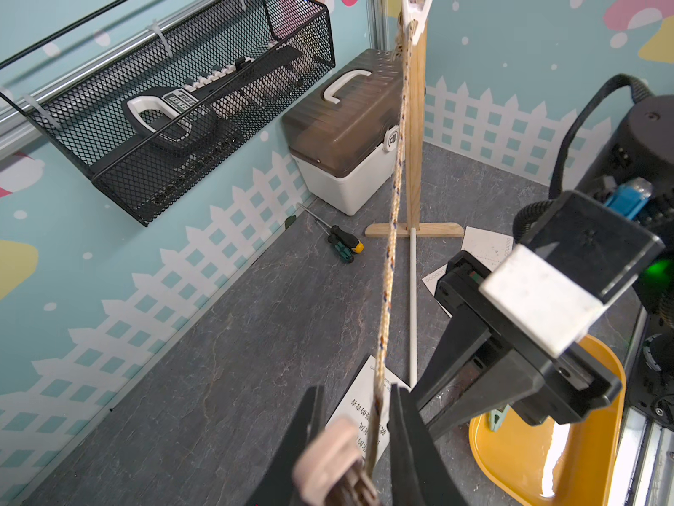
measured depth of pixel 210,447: 0.518 m
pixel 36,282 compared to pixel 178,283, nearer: pixel 36,282
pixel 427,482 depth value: 0.059 m
